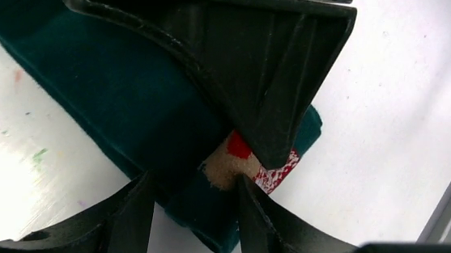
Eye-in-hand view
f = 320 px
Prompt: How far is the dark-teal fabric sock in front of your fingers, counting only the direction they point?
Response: around 3.8 cm

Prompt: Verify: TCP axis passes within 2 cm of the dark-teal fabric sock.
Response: no

